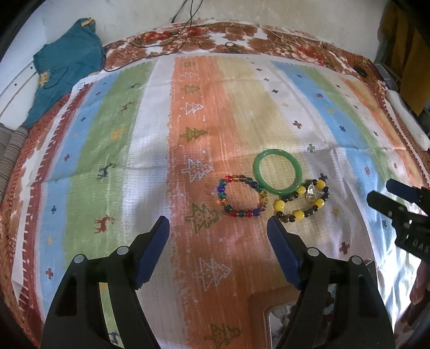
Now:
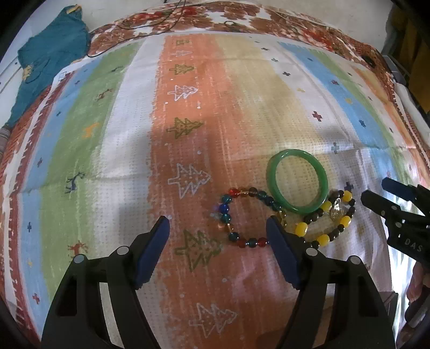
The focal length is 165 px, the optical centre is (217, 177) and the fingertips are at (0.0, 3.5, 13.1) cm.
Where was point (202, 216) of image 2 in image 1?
[206, 194]
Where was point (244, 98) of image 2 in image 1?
[238, 114]
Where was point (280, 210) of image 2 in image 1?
[262, 191]
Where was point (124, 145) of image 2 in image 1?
[147, 145]
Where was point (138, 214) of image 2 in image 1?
[159, 193]
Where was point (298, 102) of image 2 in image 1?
[281, 114]
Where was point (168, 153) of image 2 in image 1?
[182, 151]
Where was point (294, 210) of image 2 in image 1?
[274, 192]
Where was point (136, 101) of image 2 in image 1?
[156, 113]
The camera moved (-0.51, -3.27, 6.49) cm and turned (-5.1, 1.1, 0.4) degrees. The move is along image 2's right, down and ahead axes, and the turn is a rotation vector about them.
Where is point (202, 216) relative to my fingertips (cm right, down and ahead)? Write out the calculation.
In image 1: (206, 194)
Lens distortion: small
Without the rotation = (206, 194) rotated by (5.1, -1.1, -0.4) degrees = (203, 179)
Shift in y = 179 − 216 = -37 px
Pixels from centre = 179 − 177 = 2 px
Depth = (focal length × move down − pixels from centre × move ahead) / shift = (165 × (-3.27) − 2 × 6.49) / (-37) = (-539.55 − 12.98) / (-37) = -552.53 / (-37) = 14.9 cm
Right of the camera = (x − centre x) × depth / focal length = (202 − 217) × 14.9 / 165 = -1.4 cm
Down from the camera = (y − centre y) × depth / focal length = (216 − 177) × 14.9 / 165 = 3.5 cm
Offset = (right, down, depth) − fingertips = (-1.4, 3.5, 14.9) − (0.0, 3.5, 13.1) = (-1.4, 0.0, 1.8) cm
Is that point where the fingertips would close? no
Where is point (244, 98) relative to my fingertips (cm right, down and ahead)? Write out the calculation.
In image 1: (238, 114)
Lens distortion: small
Without the rotation = (238, 114) rotated by (5.1, -1.1, -0.4) degrees = (235, 97)
Shift in x = 235 − 244 = -9 px, too small to triangulate
Estimated depth ≈ 20.8 cm
Right of the camera ≈ 3.6 cm
Down from the camera ≈ -10.8 cm
Offset = (right, down, depth) − fingertips = (3.6, -10.8, 20.8) − (0.0, 3.5, 13.1) = (3.6, -14.3, 7.7) cm
Is that point where the fingertips would close? no
